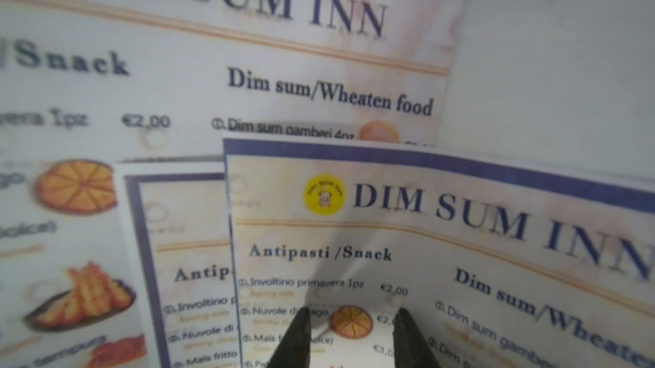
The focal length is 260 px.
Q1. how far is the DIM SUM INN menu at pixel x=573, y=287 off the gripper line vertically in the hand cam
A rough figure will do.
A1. Up by 32 millimetres.

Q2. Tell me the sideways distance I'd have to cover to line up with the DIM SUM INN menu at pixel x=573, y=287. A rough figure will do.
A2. Right by 55 millimetres.

